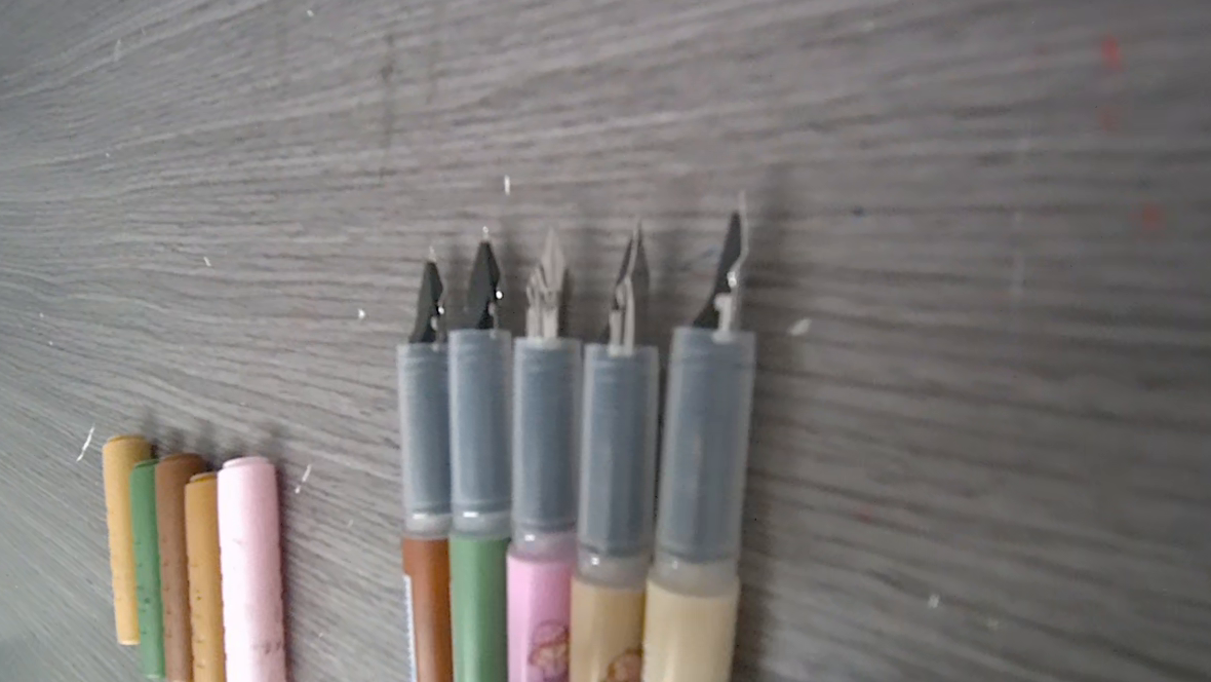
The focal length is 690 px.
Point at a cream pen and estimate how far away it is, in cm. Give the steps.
Location: (707, 404)
Edge pixels: (645, 621), (735, 628)
Apparent span = √((735 - 645)² + (628 - 621)²) = 90 px
True span ≈ 1.1 cm
Depth = focal length · true span / apparent span = 690 · 1.1 / 90 = 8.4 cm
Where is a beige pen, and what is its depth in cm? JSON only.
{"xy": [619, 365], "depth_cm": 8.9}
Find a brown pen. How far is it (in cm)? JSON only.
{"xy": [420, 356], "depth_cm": 11.3}
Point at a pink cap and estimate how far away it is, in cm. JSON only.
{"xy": [249, 481], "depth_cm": 15.6}
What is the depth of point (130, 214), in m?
0.202
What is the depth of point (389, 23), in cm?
12.6
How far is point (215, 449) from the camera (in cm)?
18.2
